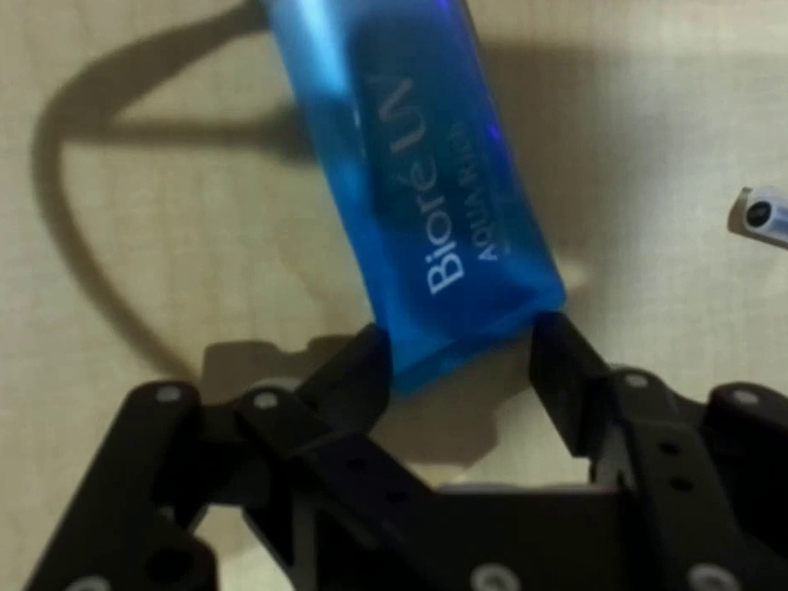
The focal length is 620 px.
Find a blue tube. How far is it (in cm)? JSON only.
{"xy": [435, 183], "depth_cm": 13.8}
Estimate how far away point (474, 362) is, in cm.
17.0
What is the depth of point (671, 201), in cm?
18.0
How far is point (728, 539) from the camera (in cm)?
7.6
